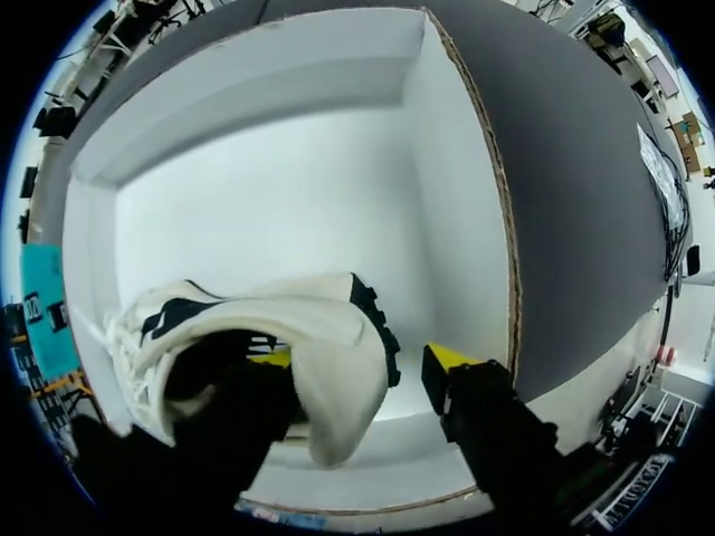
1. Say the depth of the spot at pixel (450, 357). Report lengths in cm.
Roughly 8.4cm.
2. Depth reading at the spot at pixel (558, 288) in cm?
About 18.1cm from the camera.
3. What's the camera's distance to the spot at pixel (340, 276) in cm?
The spot at pixel (340, 276) sits about 16.9cm away.
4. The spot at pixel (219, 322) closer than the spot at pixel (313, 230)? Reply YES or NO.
YES.
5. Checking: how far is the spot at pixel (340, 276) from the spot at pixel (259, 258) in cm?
Estimated: 6.7cm.
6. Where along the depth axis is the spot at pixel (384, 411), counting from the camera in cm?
Close to 17.7cm.
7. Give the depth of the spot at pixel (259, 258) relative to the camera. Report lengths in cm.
That's 17.4cm.
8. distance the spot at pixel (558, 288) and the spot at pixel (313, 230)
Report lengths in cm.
24.6cm or so.
